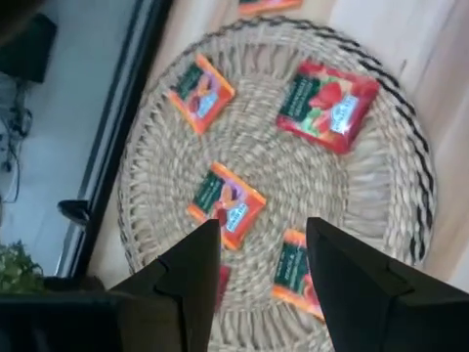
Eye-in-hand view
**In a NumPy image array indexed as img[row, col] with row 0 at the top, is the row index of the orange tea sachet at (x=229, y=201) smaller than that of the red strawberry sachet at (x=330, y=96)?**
No.

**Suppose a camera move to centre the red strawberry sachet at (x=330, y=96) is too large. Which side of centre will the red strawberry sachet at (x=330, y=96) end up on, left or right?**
Left.

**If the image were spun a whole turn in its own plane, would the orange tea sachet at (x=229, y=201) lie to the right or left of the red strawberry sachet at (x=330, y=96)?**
Left.

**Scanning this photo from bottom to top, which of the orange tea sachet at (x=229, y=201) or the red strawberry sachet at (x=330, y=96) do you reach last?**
The red strawberry sachet.

